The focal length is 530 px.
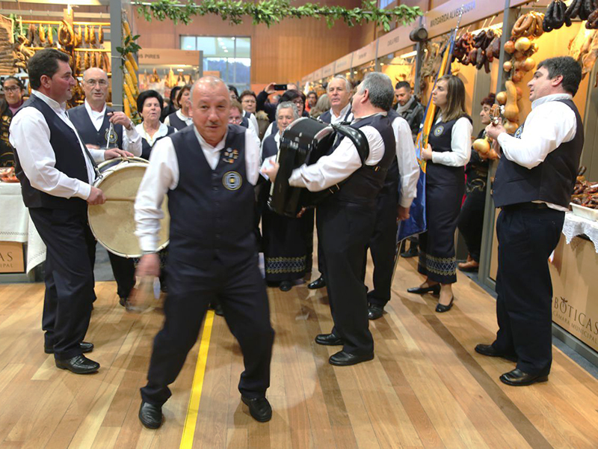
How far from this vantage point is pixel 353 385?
3045 millimetres

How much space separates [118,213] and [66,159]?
0.46 meters

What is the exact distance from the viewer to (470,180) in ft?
17.3

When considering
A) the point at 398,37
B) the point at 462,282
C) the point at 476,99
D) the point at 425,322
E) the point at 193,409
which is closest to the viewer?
the point at 193,409

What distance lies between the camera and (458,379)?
313 cm

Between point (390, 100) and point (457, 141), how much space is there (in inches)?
43.6

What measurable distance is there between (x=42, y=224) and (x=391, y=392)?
2.16 m

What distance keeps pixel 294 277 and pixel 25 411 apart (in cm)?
248

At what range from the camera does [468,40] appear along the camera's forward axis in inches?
210

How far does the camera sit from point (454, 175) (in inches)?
163

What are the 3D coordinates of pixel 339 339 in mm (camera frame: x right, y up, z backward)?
(274, -772, -3578)

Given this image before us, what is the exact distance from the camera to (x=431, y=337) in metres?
3.74

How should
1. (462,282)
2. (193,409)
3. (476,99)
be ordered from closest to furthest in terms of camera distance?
(193,409), (462,282), (476,99)

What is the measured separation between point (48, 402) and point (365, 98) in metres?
2.40

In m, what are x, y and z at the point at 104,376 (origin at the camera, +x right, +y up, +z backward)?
(-1.13, -0.88, -3.08)

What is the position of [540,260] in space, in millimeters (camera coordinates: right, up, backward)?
(1335, -200, -2938)

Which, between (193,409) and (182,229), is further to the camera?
(193,409)

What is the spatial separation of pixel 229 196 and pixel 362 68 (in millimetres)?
8724

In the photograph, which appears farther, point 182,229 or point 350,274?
point 350,274

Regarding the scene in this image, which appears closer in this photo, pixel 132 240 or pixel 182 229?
pixel 182 229

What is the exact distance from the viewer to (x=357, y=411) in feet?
9.07

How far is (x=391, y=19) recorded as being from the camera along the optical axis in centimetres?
822

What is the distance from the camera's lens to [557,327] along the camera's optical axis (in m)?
3.86
